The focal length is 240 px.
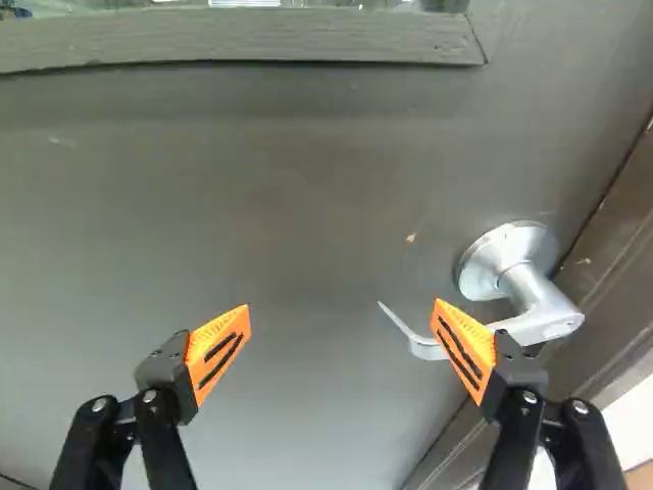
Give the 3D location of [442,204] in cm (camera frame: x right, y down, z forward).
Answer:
(8.0, -3.8, 18.1)

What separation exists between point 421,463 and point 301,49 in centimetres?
76.5

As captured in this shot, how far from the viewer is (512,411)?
0.097 m

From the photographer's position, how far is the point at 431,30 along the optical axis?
11.5cm

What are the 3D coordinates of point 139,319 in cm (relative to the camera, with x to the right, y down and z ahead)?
(-17.8, 5.8, 21.8)

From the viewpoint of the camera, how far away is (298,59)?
0.118m

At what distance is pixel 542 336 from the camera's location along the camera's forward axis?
0.167 m

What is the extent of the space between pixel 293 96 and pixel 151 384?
0.513ft

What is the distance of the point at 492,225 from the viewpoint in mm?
195

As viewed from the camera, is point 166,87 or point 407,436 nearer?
point 166,87

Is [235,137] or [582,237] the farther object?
[582,237]

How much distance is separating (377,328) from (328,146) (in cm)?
18.5

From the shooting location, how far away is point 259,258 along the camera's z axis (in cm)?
19.3

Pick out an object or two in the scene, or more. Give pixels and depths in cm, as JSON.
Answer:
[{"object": "silver lever handle", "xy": [546, 311], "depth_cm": 16.4}]

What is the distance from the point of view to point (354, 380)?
1.026 feet

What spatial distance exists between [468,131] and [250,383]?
33.0cm

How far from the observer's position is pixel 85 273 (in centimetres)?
18.6

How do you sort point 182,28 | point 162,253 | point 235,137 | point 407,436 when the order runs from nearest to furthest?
point 182,28, point 235,137, point 162,253, point 407,436
